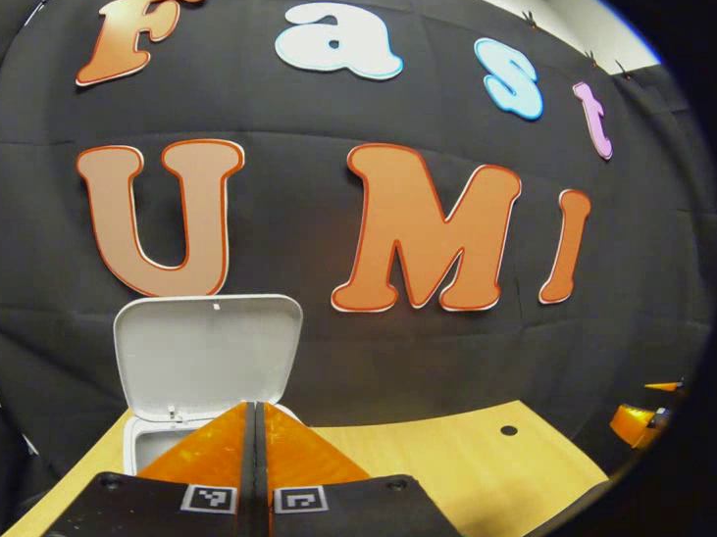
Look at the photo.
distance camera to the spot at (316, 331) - 56.0 cm
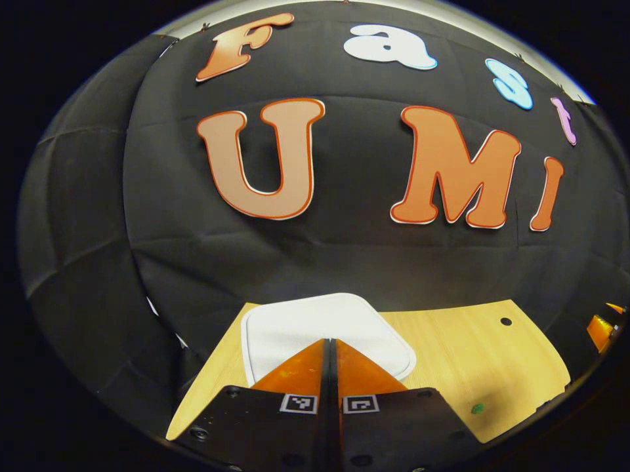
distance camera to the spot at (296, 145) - 39.1 cm
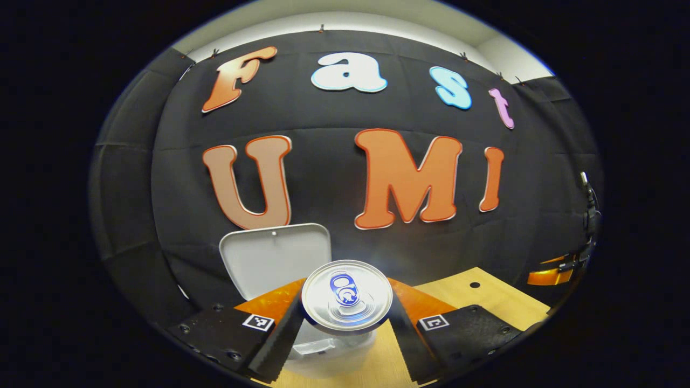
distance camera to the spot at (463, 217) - 55.4 cm
